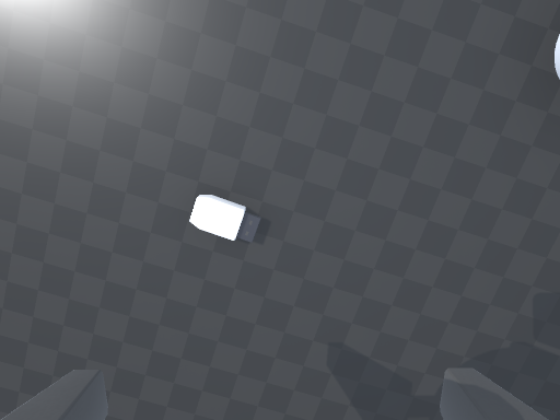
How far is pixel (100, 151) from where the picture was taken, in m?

~0.201 m

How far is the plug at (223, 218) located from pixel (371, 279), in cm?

~8.9 cm

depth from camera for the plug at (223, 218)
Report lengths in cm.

~19.8 cm

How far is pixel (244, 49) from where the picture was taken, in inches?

~7.4 in

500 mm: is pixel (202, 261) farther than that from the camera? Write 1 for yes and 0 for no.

0

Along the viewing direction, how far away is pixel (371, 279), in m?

~0.217 m

